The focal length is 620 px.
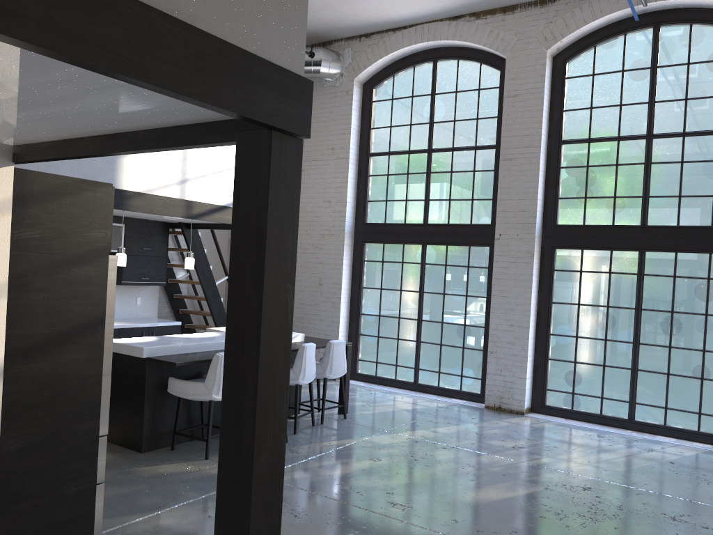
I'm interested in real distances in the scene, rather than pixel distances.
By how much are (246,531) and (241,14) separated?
5.24 ft

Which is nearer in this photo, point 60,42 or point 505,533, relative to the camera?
point 60,42

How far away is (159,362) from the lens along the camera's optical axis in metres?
5.44

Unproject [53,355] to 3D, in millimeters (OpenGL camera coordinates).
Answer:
(-1670, -434, -3408)

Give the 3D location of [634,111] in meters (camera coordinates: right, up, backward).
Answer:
(3.46, 2.05, -7.68)

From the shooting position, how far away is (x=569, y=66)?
26.7ft

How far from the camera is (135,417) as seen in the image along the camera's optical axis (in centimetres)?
561

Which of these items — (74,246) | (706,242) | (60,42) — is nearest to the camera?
(60,42)

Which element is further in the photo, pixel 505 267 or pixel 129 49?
pixel 505 267

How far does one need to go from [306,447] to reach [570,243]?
14.3 ft

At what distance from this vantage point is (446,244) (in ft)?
29.6

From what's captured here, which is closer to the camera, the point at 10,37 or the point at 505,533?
the point at 10,37

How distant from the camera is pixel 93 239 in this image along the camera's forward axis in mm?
3567

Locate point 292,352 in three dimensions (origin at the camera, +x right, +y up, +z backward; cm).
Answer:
(-75, -89, -724)

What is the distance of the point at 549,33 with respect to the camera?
26.1 feet

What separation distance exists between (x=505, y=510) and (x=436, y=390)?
433 centimetres

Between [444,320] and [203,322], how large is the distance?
415 centimetres

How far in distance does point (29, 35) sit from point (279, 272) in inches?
38.4

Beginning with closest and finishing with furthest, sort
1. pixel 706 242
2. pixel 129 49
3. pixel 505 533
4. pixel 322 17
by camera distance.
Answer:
pixel 129 49, pixel 505 533, pixel 706 242, pixel 322 17

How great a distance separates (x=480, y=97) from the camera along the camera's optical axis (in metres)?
8.83

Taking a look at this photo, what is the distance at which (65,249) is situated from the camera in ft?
11.2

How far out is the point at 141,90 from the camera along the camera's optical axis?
193cm

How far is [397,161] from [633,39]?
3.59 metres
